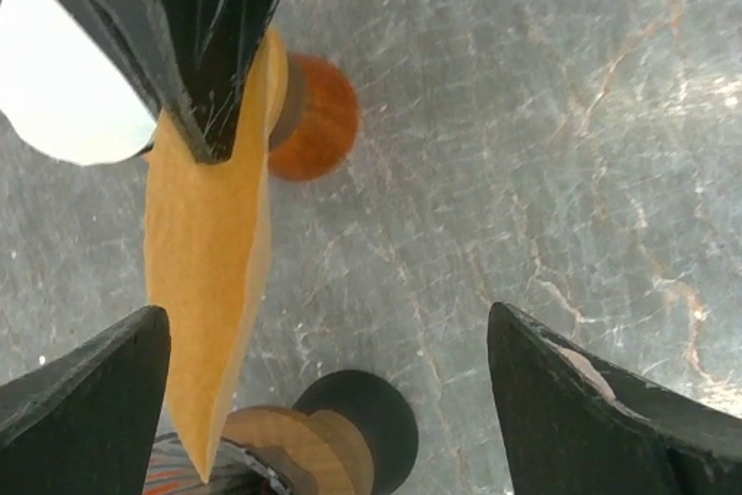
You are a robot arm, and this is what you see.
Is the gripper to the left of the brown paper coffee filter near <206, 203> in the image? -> No
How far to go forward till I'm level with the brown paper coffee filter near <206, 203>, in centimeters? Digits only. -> 5.1
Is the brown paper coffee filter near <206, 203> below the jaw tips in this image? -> No
